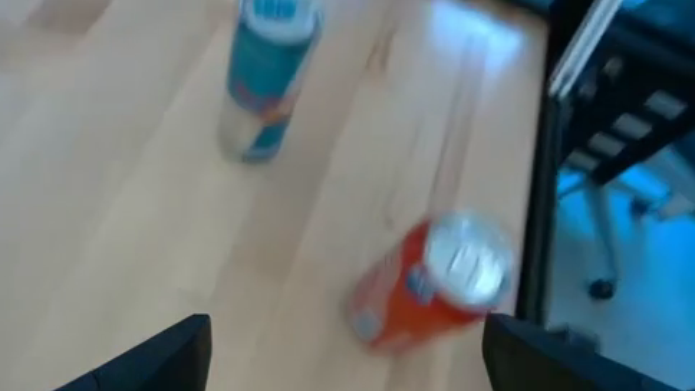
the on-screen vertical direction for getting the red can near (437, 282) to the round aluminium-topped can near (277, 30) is up
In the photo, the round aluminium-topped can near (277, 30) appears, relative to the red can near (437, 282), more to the left.
